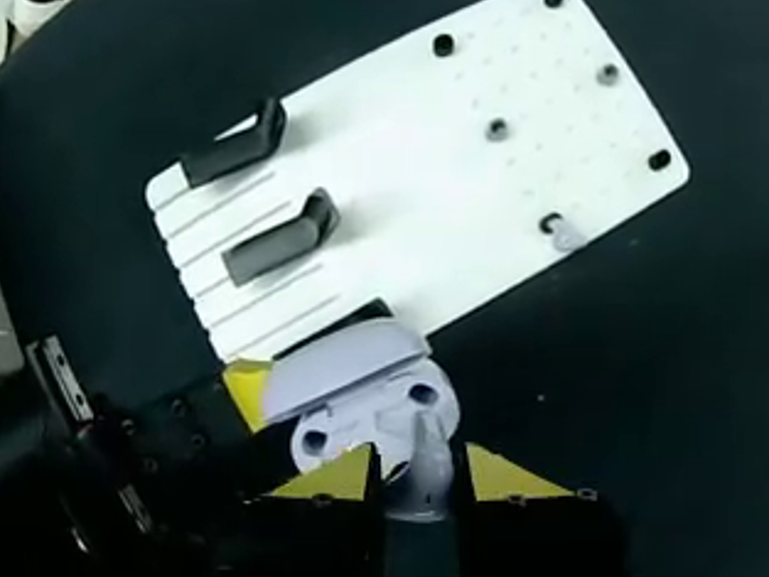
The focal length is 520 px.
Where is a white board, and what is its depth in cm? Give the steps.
Location: (445, 202)
Endpoints: (344, 67), (479, 306)
Size in the image = sqrt((479 - 344)^2 + (306 - 67)^2) = 274 px
Real size ≈ 15.9 cm
Distance = focal length * real size / size in the image = 520 * 15.9 / 274 = 30.2 cm
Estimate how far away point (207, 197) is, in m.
0.28
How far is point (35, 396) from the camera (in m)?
0.28
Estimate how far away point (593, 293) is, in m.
0.29
